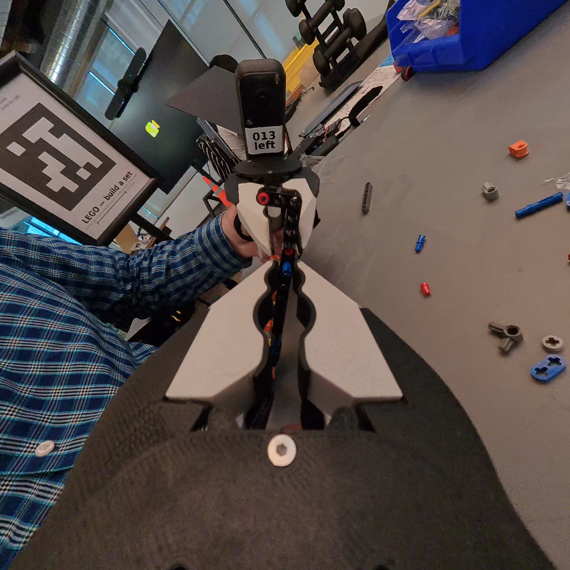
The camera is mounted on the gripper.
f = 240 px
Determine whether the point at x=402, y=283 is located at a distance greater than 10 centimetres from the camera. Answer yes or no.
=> yes
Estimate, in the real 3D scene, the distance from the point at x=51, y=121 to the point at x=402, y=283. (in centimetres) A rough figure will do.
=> 73 centimetres
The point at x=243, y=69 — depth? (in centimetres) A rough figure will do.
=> 20 centimetres
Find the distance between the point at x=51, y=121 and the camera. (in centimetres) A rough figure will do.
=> 49 centimetres
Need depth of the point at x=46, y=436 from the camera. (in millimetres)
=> 195 millimetres
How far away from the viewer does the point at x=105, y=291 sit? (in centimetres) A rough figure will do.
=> 37 centimetres
